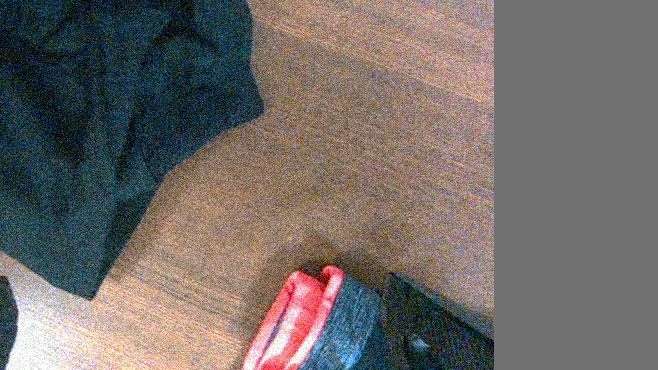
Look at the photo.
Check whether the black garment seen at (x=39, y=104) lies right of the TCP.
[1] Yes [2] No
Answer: [2]
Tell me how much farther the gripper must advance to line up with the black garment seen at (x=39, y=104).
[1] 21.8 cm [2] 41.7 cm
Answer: [1]
